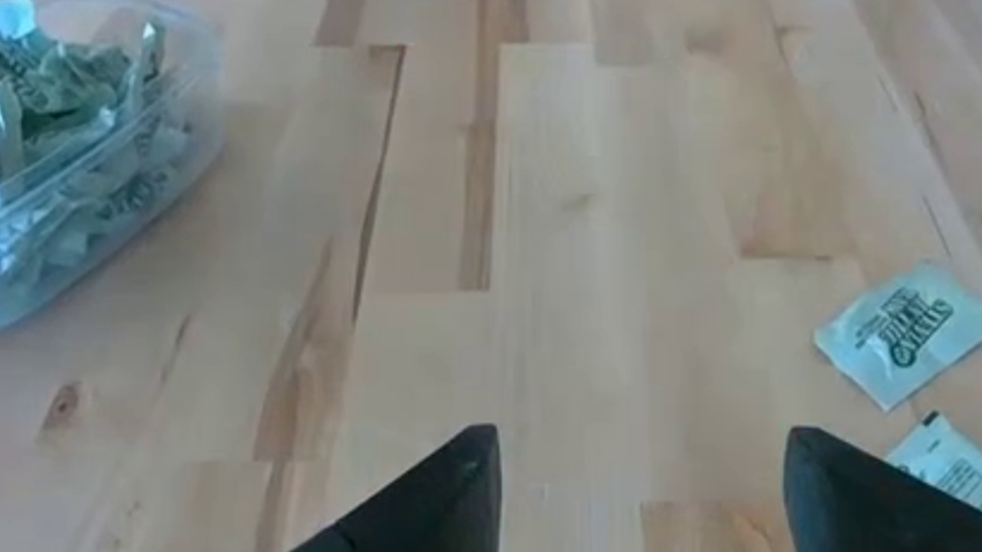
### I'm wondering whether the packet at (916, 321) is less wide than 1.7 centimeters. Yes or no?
No.

